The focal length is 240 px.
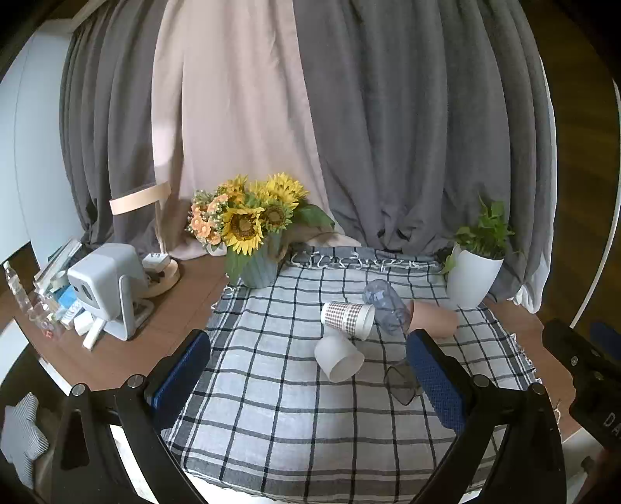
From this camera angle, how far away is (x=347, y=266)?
67.8 centimetres

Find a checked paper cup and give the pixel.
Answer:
[347,318]

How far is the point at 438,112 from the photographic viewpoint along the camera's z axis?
40.8 cm

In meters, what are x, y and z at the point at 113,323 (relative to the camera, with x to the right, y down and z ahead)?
(-0.469, 0.146, 0.419)

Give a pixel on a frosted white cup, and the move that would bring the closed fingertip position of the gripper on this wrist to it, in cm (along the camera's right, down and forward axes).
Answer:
[338, 359], offset (4.6, 11.1, 20.8)

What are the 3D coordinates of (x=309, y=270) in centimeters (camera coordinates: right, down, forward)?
(0.6, 2.1, 67.5)

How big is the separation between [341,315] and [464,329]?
0.990 feet

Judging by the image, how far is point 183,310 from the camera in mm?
522

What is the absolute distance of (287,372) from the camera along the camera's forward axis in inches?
15.14

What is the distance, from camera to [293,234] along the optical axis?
699 mm

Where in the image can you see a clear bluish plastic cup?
(386, 312)

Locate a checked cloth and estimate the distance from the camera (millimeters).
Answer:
(272,388), 354 millimeters

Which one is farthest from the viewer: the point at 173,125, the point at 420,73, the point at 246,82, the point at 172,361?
the point at 173,125

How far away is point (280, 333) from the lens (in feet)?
1.52

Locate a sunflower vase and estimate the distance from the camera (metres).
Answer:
(256, 267), 0.560 metres

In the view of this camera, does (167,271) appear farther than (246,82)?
Yes

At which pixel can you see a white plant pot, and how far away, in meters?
[472, 277], 0.464 meters

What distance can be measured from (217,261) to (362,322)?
516mm

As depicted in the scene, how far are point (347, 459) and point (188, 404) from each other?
26.4 cm

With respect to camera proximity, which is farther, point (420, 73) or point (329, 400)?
point (420, 73)

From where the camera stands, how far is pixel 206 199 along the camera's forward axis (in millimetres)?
444

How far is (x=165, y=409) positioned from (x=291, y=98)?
664 millimetres

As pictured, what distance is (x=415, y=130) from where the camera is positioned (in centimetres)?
50.4
